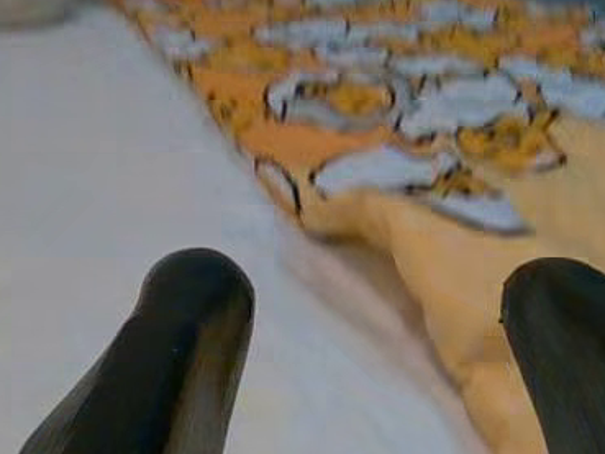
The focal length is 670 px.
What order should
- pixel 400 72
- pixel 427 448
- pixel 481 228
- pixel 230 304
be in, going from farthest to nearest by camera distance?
pixel 400 72
pixel 481 228
pixel 427 448
pixel 230 304

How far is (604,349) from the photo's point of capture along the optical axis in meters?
0.08

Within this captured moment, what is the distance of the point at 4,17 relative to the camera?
993 mm

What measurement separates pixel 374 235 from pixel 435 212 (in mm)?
43

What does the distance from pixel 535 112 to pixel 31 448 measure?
705mm

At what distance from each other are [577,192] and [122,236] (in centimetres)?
36.1

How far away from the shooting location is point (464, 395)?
0.34 metres

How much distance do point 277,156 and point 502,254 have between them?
267 mm

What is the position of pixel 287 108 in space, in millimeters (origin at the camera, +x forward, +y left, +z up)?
(697, 15, 122)

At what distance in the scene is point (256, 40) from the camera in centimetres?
93.7

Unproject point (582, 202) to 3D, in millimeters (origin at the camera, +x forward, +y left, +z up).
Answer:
(516, -221, 19)

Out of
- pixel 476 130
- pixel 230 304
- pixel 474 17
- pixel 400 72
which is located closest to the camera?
pixel 230 304

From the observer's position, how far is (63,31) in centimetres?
100.4

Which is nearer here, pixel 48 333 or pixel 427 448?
pixel 427 448

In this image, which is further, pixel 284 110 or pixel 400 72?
pixel 400 72

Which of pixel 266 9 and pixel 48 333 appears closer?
pixel 48 333

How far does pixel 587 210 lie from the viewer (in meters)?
0.50

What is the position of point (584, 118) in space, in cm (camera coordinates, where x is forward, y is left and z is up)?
(68.7, -29.6, 11.3)

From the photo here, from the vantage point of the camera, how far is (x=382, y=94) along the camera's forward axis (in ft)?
2.43

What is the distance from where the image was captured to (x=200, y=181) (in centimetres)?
58.6

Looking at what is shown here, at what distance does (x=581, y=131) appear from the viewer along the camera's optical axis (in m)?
0.65

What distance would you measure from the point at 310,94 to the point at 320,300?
362 mm

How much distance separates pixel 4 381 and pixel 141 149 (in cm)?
31.2
